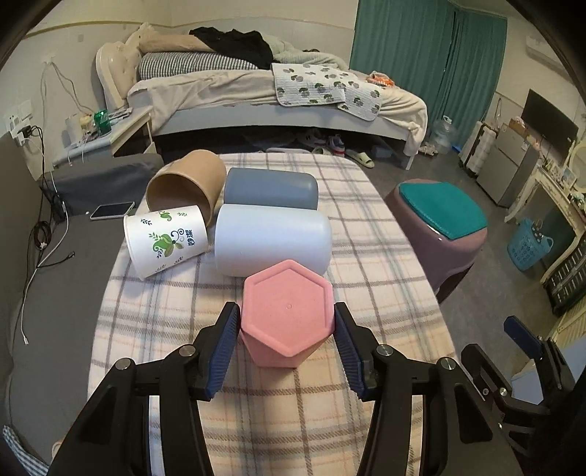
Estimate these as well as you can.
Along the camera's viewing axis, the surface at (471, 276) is 36 inches out.
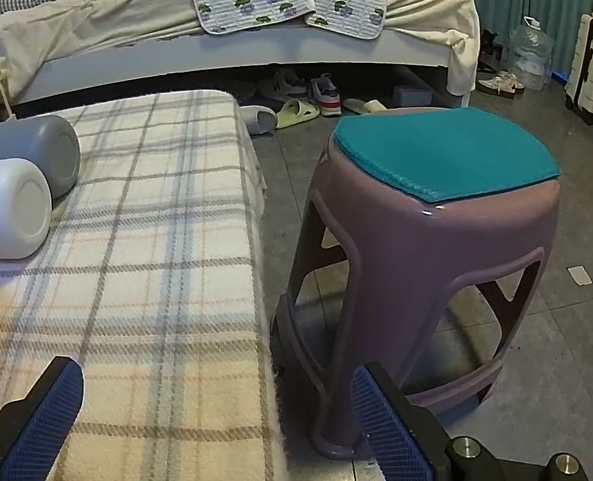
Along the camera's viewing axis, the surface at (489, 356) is 31 inches out.
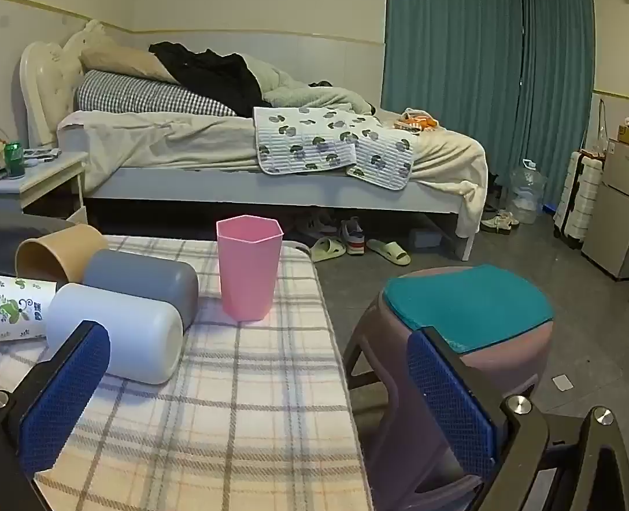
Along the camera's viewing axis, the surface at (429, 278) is 22 inches out.
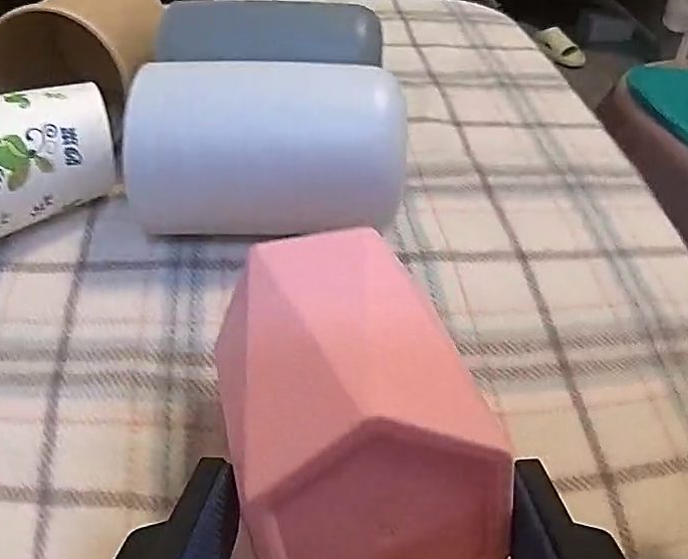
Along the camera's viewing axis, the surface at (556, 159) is 12 inches out.
